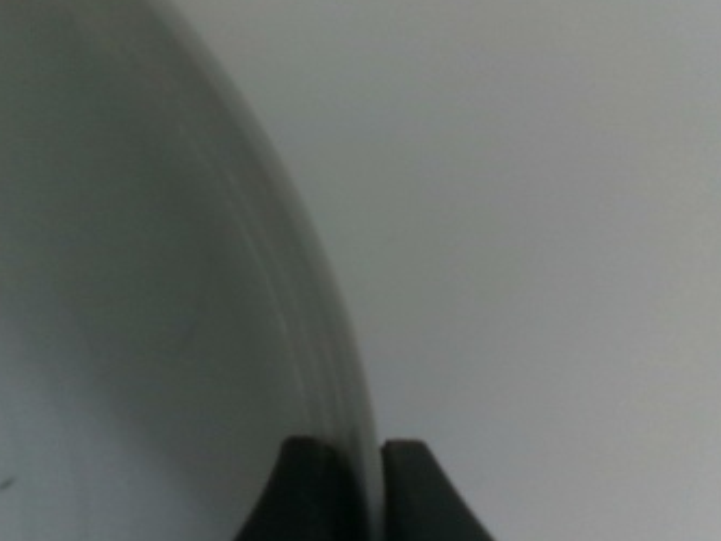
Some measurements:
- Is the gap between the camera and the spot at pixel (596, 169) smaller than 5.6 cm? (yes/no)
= no
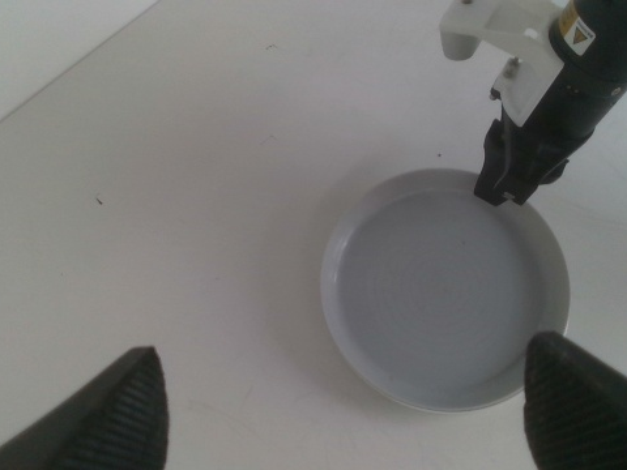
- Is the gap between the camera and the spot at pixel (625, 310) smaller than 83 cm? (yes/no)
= yes
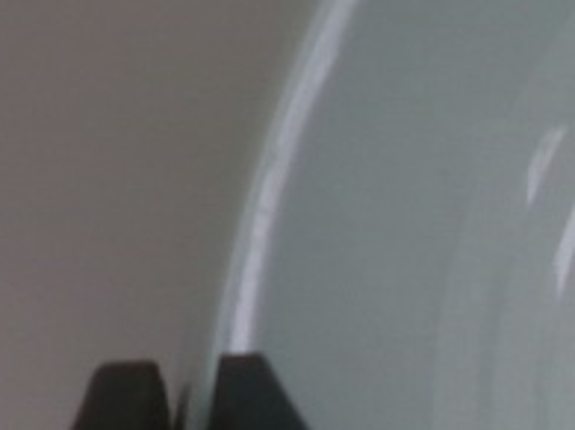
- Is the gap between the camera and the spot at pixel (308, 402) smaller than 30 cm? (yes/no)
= yes
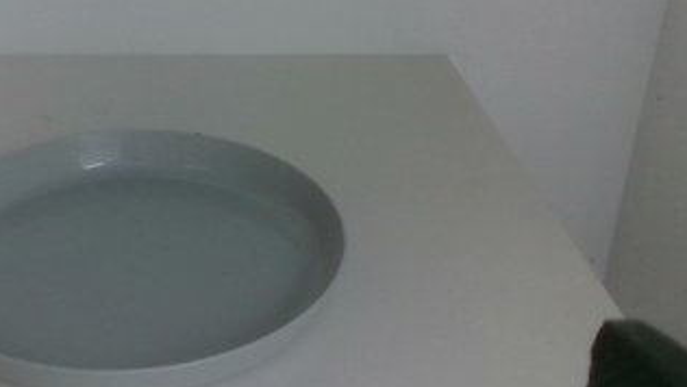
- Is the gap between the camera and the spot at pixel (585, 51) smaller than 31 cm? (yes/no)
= no
